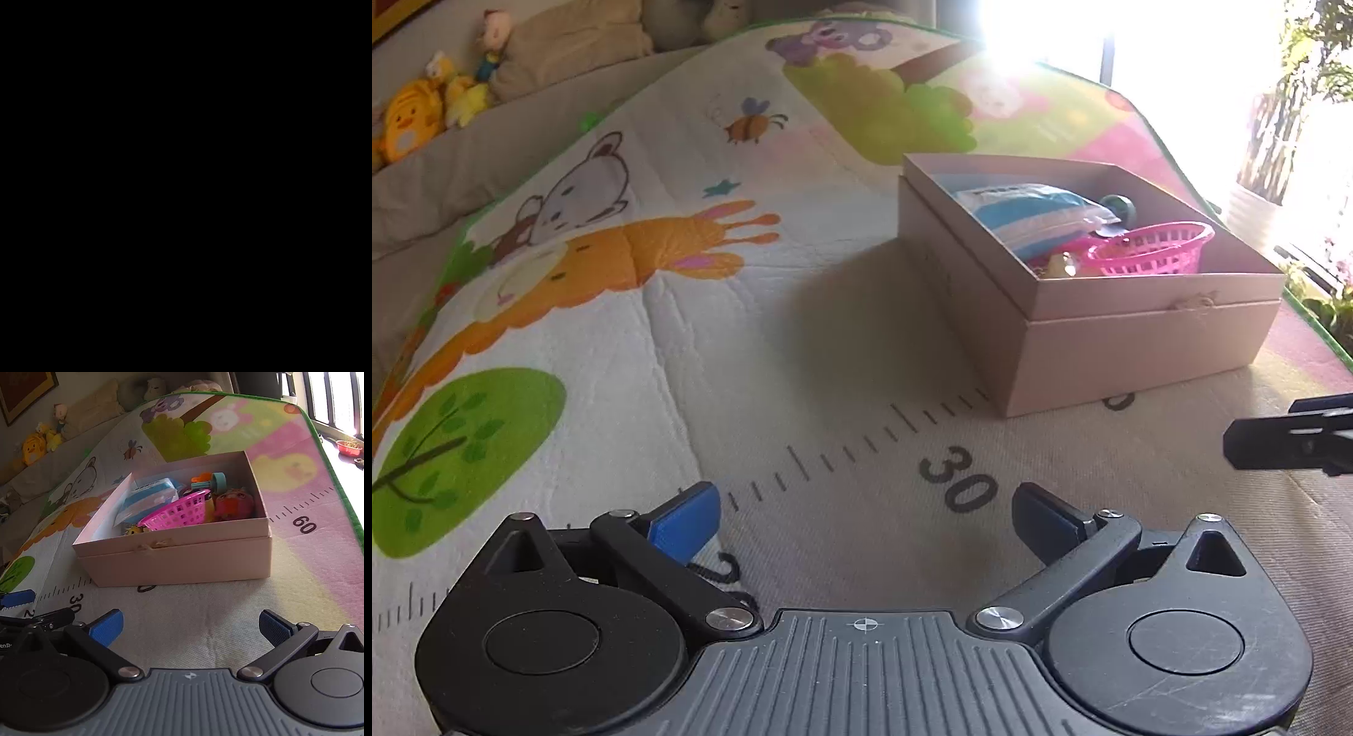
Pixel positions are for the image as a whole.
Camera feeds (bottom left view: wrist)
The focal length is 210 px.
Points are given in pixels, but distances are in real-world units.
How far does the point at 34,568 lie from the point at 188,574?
334 millimetres

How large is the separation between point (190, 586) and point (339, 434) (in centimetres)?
307.2

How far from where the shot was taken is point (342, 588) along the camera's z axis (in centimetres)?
14.7

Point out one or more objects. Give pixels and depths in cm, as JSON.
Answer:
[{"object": "pink basket", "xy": [179, 513], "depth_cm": 20.5}, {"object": "blue-and-white packet", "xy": [148, 497], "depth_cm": 25.3}, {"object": "pale box", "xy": [182, 554], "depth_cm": 18.4}, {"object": "play mat", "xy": [193, 624], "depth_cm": 17.7}]

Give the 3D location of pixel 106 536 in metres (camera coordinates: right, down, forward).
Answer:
(-0.101, -0.023, 0.267)

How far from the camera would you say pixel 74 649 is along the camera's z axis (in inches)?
2.86

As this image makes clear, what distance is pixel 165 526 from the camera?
0.211 metres

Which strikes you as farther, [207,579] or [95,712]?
[207,579]

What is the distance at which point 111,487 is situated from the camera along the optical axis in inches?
21.83

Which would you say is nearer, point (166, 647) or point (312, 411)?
point (166, 647)

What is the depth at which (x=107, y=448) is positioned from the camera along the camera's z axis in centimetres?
66.6

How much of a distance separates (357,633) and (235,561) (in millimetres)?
124

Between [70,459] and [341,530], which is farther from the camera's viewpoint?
[70,459]

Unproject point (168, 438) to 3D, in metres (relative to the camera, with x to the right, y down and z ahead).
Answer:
(-0.038, -0.310, 0.502)

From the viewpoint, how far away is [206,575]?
0.198 m

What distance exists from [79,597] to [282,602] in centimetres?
23.6

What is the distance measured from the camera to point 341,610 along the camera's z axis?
0.439 feet

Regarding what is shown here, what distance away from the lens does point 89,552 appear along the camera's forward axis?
20.5 centimetres
